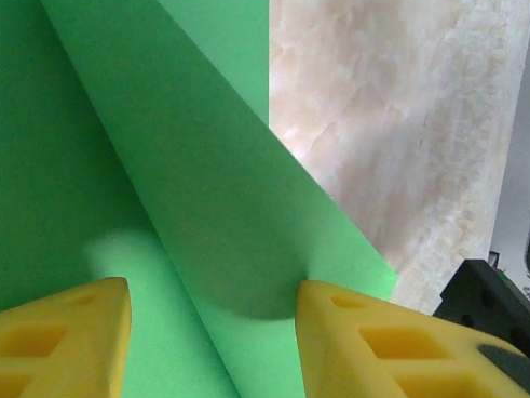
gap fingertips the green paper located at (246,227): 2.0 cm
